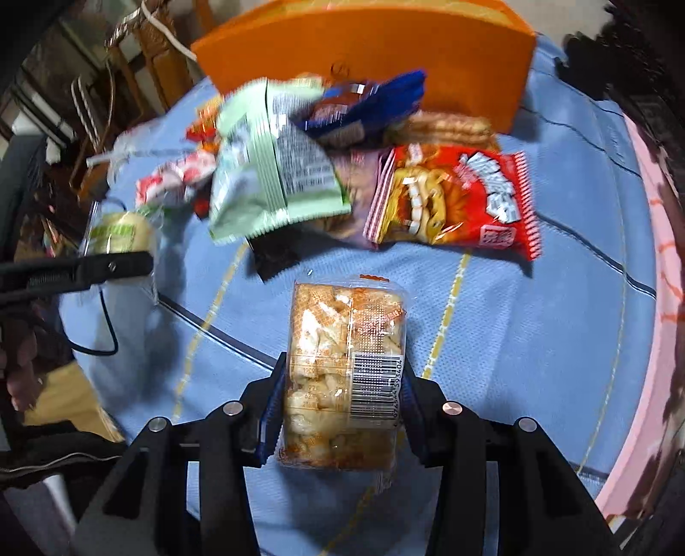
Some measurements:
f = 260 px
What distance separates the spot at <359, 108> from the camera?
13.8 cm, roughly.
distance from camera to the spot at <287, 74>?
That's 20.4 cm.
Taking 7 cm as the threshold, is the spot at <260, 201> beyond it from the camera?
yes
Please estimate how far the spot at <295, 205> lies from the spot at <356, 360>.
Roughly 9.8 cm.
